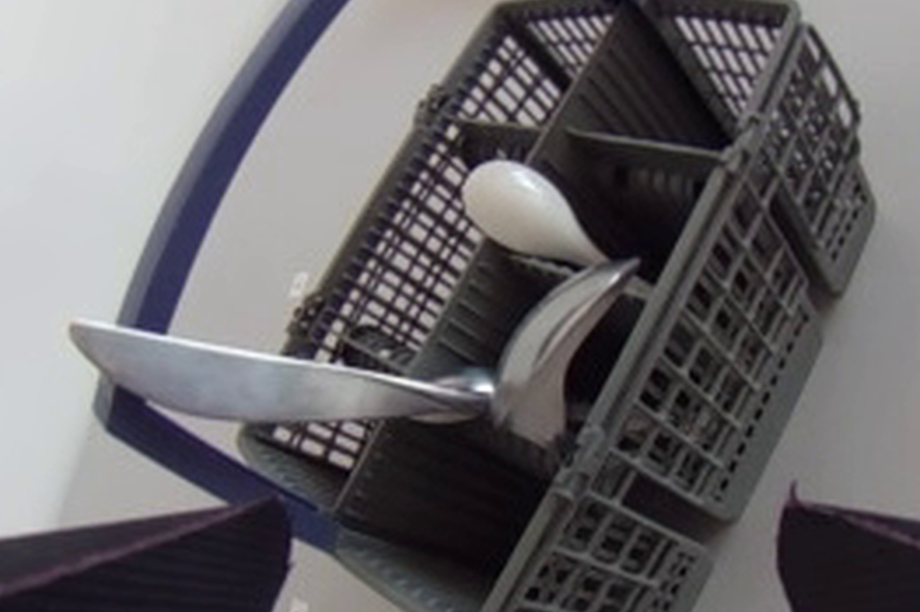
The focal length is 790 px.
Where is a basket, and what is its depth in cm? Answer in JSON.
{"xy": [659, 92], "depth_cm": 29.6}
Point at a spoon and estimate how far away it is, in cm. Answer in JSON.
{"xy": [512, 201], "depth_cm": 25.4}
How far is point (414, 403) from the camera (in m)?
0.216
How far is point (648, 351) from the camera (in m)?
0.216
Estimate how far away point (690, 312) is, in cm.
22.6
